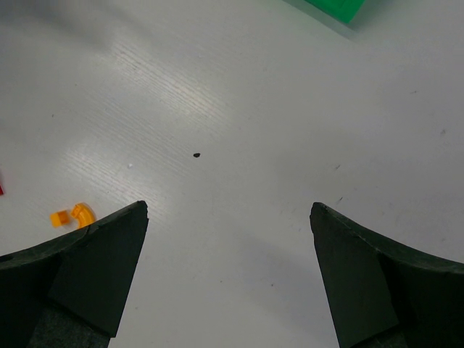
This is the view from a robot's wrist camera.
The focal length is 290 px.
Q1. Looking at the image, how far left or right of the fingertips is the green lego? Tell me briefly.
A1. 10.7 cm right, more or less.

Q2. Would the gripper still be short of the green lego after advancing 45 cm in the direction it points? Write 1 for yes and 0 for no.
A2. 0

